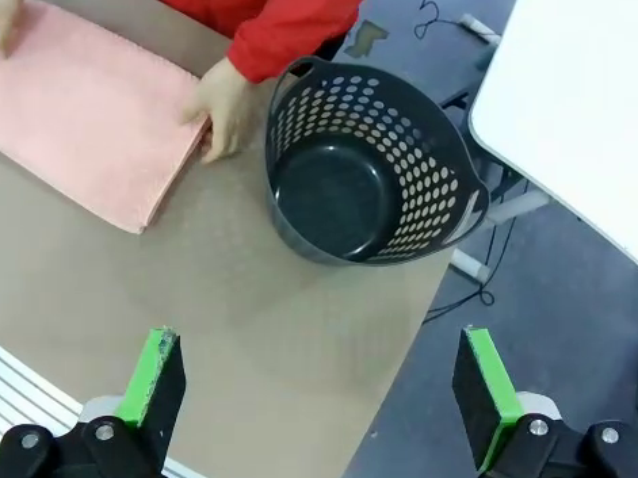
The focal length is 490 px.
Could you estimate how far the surface at x=350, y=149 is from the camera? Answer in metres.
=> About 0.75 metres
Could you estimate how far the surface at x=77, y=41 is from the camera? Answer in metres.
=> About 0.69 metres
Could you estimate how far the surface at x=450, y=438 is from the camera? Answer in metres.
=> About 1.62 metres
Could you estimate how far the surface at x=373, y=432 is from the camera? Answer in metres.
=> About 1.58 metres
Could you estimate how far the surface at x=627, y=367 is from the camera? Answer in metres.
=> About 1.81 metres
